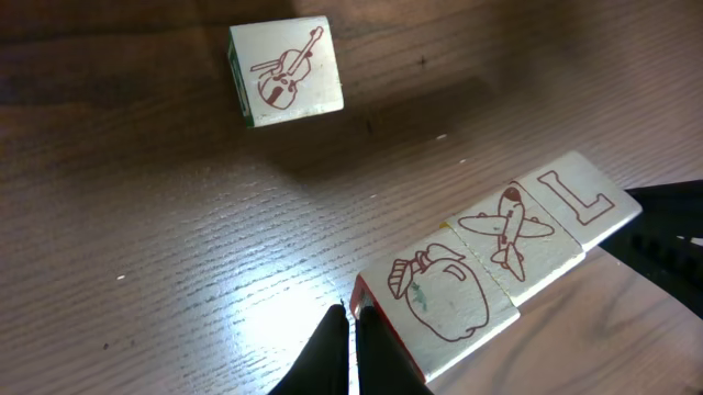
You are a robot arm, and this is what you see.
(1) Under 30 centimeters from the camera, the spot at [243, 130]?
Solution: yes
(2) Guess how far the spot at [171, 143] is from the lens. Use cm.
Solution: 12.9 centimeters
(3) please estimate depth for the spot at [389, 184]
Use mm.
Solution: 165 millimeters
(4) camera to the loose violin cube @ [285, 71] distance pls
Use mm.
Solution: 110 millimeters
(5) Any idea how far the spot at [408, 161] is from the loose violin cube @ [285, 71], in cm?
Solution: 7.6 centimeters
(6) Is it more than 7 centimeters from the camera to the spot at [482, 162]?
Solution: yes
